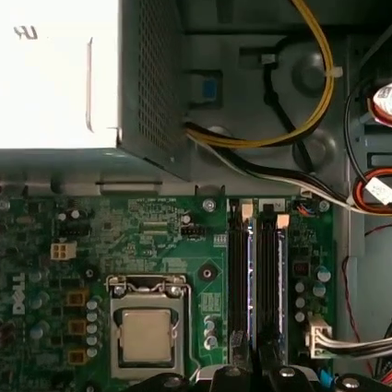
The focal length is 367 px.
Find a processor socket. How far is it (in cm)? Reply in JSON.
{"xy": [146, 336], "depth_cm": 22.6}
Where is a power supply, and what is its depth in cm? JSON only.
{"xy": [30, 61], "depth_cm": 9.1}
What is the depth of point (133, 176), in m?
0.20
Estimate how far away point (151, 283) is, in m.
0.23
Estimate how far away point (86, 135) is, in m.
0.09
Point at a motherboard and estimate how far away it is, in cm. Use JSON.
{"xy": [38, 256], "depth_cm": 23.3}
